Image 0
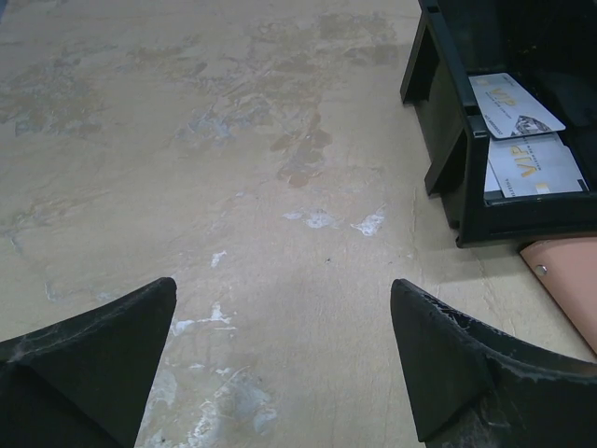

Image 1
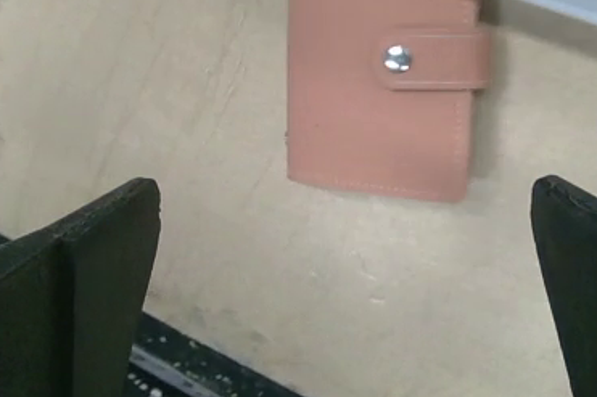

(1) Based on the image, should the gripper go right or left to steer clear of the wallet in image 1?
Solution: Left.
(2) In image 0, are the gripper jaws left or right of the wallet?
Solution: Left.
